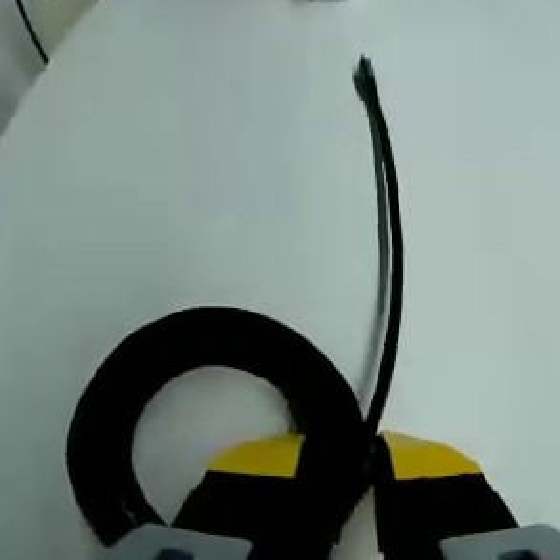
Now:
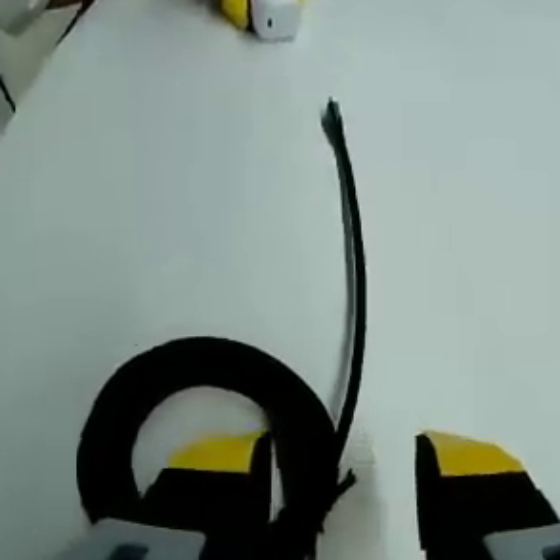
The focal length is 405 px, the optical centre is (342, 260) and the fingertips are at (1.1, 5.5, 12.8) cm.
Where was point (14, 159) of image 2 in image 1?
[42, 113]
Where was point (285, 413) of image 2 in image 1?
[306, 398]
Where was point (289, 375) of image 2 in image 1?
[313, 353]
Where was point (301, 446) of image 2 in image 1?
[323, 436]
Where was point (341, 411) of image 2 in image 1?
[371, 397]
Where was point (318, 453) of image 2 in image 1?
[344, 446]
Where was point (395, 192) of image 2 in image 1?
[440, 160]
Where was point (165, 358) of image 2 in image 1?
[176, 330]
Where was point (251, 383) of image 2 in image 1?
[269, 362]
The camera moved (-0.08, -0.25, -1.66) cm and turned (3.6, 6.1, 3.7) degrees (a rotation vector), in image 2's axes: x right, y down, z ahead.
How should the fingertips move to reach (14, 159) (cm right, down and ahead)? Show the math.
Same point in image 1: (42, 113)
Lens distortion: too large to triangulate
Depth ≈ 18.3 cm
Right of the camera ≈ -20.3 cm
Down from the camera ≈ -6.2 cm
Offset = (right, down, depth) − fingertips = (-20.3, -6.2, 18.3) − (1.1, 5.5, 12.8) = (-21.4, -11.7, 5.5) cm
Between the fingers? no
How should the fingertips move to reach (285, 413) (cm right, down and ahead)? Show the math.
Same point in image 1: (306, 398)
Lens distortion: too large to triangulate
Depth ≈ 14.0 cm
Right of the camera ≈ -2.1 cm
Down from the camera ≈ 5.6 cm
Offset = (right, down, depth) − fingertips = (-2.1, 5.6, 14.0) − (1.1, 5.5, 12.8) = (-3.2, 0.1, 1.2) cm
Between the fingers? maybe
